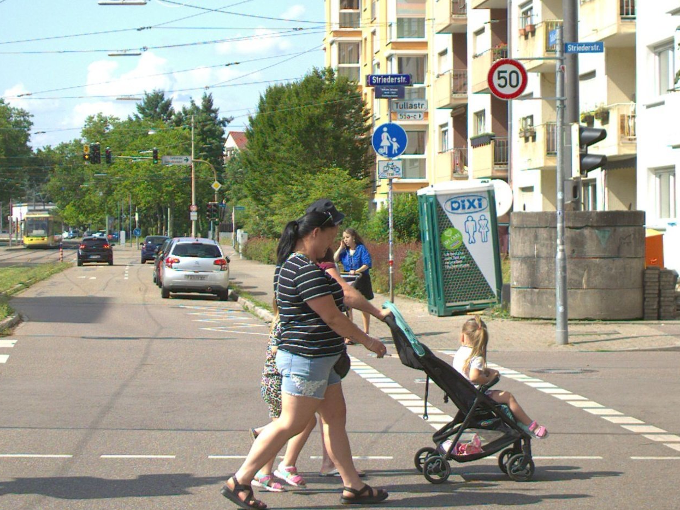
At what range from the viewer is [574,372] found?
21001 millimetres

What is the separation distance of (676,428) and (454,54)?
59.0m

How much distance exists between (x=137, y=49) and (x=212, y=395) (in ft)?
204

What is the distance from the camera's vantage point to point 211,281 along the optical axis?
46583 millimetres

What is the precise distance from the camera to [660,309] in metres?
30.3

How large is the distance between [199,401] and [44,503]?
665 cm

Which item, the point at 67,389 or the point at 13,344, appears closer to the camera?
the point at 67,389

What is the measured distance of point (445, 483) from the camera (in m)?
11.1

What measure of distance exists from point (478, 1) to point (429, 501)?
6015 centimetres

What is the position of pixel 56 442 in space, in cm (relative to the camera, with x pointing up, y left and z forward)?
(-131, 200, 1315)

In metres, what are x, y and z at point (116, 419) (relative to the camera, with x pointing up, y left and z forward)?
(-1.32, 1.80, 15.05)

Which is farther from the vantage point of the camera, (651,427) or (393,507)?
(651,427)

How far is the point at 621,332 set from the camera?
27705mm

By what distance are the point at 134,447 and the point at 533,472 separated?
322 centimetres

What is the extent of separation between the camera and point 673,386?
1881 cm

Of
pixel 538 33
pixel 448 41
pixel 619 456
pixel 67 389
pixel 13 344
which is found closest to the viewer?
pixel 619 456

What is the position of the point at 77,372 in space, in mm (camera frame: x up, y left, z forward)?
(-1263, 2847, 20242)

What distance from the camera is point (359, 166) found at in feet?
262

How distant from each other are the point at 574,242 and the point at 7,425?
54.8 ft

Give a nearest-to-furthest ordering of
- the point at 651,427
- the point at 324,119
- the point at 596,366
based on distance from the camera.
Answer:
the point at 651,427, the point at 596,366, the point at 324,119

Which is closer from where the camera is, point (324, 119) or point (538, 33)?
point (538, 33)

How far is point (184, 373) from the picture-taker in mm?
20410

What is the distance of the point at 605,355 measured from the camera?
2470cm
